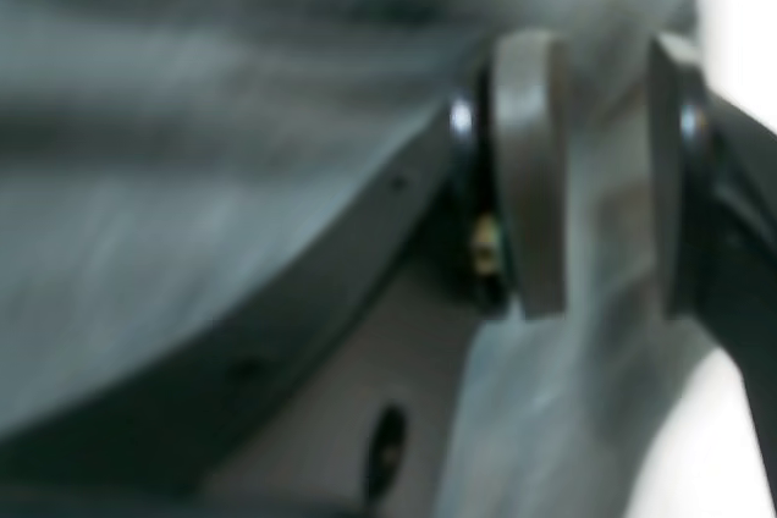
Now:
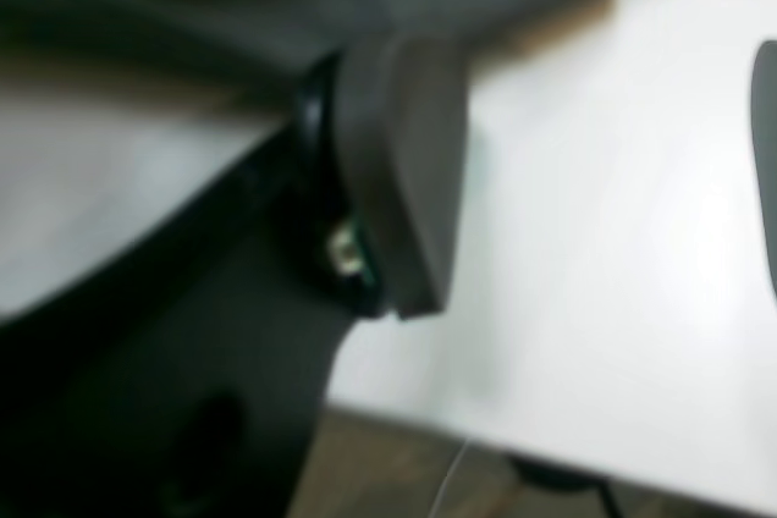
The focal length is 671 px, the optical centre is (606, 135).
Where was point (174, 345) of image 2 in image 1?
on the gripper
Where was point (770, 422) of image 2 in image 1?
out of view
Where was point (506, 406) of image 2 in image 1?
out of view
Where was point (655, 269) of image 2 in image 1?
out of view
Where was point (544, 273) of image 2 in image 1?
out of view
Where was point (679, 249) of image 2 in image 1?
out of view
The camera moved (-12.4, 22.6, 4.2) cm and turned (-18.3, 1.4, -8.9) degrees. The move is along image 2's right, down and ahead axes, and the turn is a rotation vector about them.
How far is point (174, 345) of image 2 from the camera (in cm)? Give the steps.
In image 1: it moves with the camera, so can't triangulate
Depth ≈ 6.0 cm
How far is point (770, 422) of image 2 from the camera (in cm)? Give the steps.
In image 1: out of view, so can't triangulate
Depth ≈ 16.9 cm
